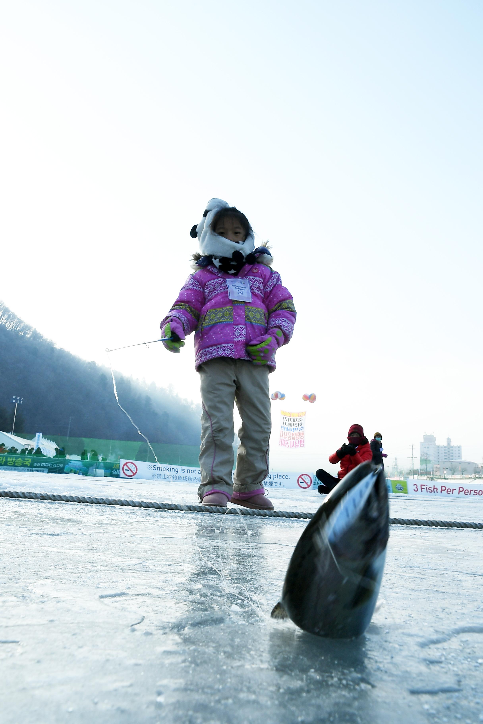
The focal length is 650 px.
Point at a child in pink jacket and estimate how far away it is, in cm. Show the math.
Location: (232, 350)
Endpoints: (226, 203), (239, 504)
Apparent span = sqrt((239 - 226)^2 + (504 - 203)^2) = 301 px
Physical span ≈ 112.0 cm
Distance = focal length * physical span / apparent span = 650 * 112.0 / 301 = 241.9 cm
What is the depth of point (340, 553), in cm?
90.4
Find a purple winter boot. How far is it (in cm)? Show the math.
Location: (253, 499)
Endpoints: (232, 497), (272, 503)
Apparent span = sqrt((272 - 232)^2 + (503 - 497)^2) = 40 px
Physical span ≈ 14.9 cm
Distance = focal length * physical span / apparent span = 650 * 14.9 / 40 = 242.1 cm
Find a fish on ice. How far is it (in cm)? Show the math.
Location: (339, 559)
Endpoints: (313, 633), (373, 463)
Apparent span = sqrt((373 - 313)^2 + (633 - 463)^2) = 180 px
Physical span ≈ 25.2 cm
Distance = focal length * physical span / apparent span = 650 * 25.2 / 180 = 91.0 cm
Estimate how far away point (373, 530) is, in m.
0.910
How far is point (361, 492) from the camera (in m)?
0.922
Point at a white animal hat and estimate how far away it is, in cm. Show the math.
Location: (214, 239)
Endpoints: (202, 219), (245, 256)
Apparent span = sqrt((245 - 202)^2 + (256 - 219)^2) = 57 px
Physical span ≈ 22.7 cm
Distance = focal length * physical span / apparent span = 650 * 22.7 / 57 = 258.9 cm
